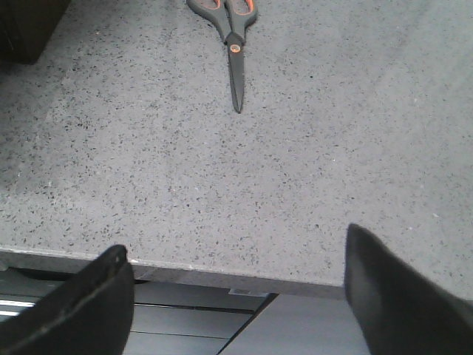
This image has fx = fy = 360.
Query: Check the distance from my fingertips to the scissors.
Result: Distance from the claw tips to the scissors is estimated at 13.4 inches.
